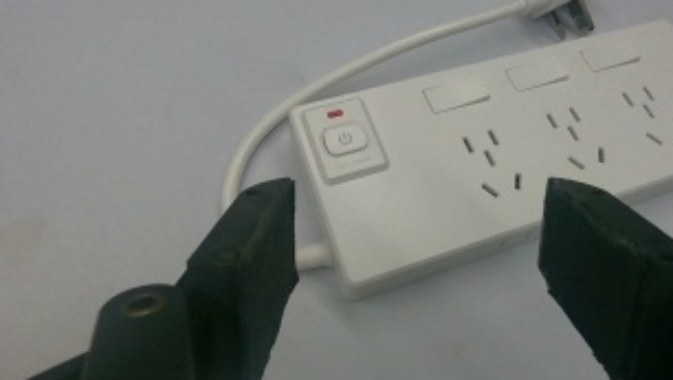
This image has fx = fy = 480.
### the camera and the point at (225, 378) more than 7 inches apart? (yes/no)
no

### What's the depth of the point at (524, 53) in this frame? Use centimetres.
Its depth is about 22.8 centimetres.

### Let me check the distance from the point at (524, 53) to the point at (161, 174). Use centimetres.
Straight line: 18.2 centimetres.

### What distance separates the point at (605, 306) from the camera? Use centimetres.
It's roughly 7.6 centimetres from the lens.

